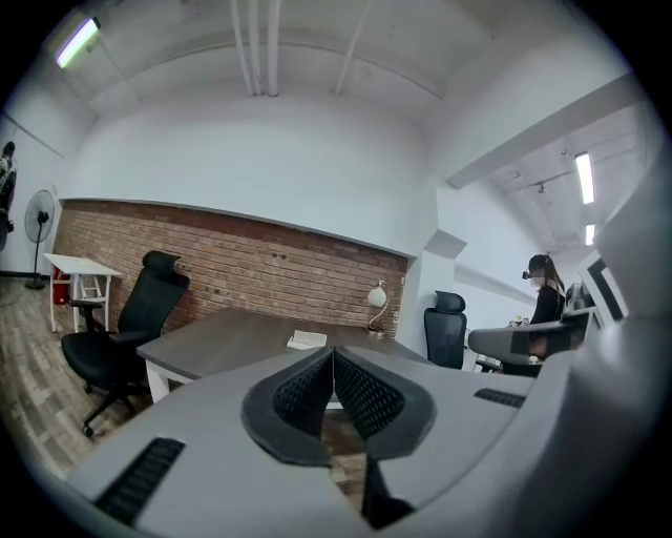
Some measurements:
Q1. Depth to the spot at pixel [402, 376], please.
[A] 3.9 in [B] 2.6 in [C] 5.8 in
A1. B

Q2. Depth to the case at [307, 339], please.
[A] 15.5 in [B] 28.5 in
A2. B

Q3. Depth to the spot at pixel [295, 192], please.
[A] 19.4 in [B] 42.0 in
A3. B

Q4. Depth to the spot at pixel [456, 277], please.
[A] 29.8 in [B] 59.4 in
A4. B

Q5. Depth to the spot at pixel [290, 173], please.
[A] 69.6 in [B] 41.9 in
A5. B

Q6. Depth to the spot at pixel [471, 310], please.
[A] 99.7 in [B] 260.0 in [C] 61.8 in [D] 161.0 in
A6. C

